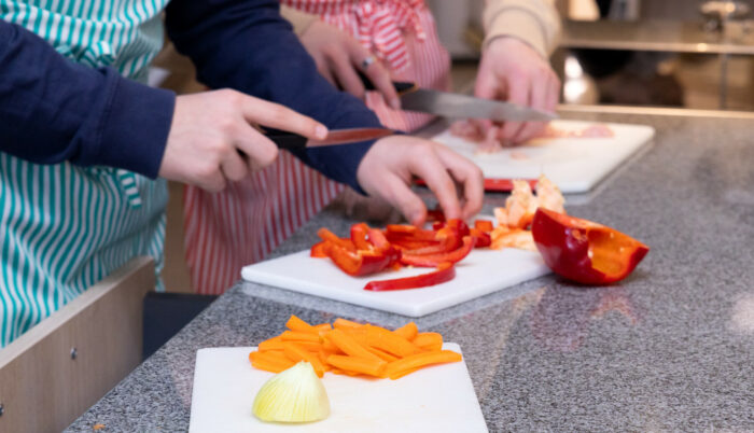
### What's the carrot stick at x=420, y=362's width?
1.0 centimeters.

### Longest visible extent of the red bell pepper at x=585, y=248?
9.6 centimeters.

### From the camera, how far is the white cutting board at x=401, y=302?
115.6 centimeters.

